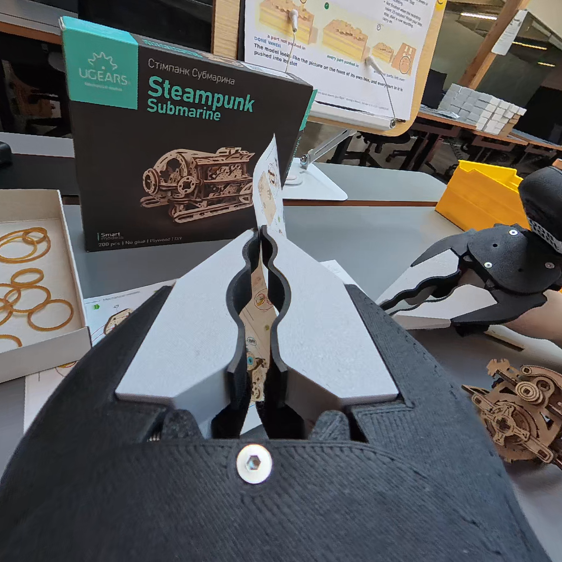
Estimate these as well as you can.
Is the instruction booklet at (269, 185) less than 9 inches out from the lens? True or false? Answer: true
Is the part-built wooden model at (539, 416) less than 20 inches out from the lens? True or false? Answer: true
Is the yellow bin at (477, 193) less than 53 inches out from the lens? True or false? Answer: true
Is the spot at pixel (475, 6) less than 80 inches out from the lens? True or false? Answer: false
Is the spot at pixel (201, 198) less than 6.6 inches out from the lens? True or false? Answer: false
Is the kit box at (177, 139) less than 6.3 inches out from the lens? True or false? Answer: false
